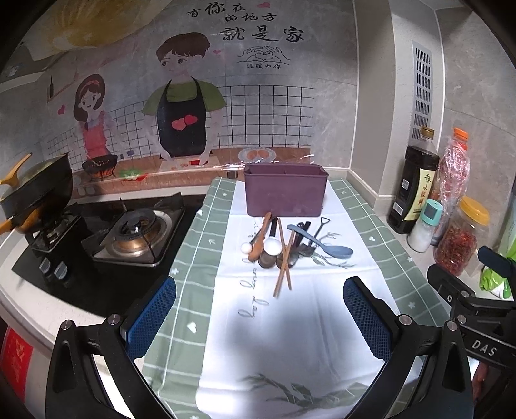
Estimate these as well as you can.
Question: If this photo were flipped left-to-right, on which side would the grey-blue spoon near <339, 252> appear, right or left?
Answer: Left.

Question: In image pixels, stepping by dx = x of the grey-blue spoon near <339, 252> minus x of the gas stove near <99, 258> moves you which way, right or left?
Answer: Right.

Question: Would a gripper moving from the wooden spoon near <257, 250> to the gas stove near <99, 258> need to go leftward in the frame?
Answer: Yes.

